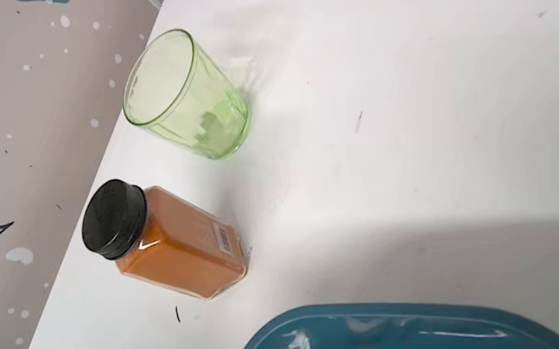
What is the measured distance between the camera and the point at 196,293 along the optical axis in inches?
11.81

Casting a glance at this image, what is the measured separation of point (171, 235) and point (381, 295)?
4.82 inches

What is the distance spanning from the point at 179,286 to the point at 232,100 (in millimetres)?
136

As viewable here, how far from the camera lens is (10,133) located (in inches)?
18.28

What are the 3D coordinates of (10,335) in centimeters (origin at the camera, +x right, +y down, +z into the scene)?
(-29.2, 16.3, 47.1)

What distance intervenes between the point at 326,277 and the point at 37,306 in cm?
37.1

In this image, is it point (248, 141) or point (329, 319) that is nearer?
point (329, 319)

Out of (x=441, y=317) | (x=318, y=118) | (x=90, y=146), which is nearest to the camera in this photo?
(x=441, y=317)

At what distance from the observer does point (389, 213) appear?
275 millimetres

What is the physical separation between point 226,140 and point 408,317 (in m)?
0.20

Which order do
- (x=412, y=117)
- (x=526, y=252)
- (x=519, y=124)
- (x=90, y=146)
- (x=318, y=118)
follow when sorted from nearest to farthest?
(x=526, y=252) → (x=519, y=124) → (x=412, y=117) → (x=318, y=118) → (x=90, y=146)

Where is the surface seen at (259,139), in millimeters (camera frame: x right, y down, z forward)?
(-16, -23, 357)

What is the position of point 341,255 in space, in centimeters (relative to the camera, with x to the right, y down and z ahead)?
(3.7, 4.7, 28.1)

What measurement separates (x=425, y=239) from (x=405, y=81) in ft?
0.34

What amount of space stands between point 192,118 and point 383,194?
139 mm

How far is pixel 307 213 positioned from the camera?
0.31 metres

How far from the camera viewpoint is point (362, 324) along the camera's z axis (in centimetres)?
20.9

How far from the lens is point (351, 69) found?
0.34 metres

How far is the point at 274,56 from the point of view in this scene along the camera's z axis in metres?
0.39

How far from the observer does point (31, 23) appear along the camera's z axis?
471 mm

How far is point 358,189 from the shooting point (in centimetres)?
29.3

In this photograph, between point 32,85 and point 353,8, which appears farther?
point 32,85

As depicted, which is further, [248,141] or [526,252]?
[248,141]
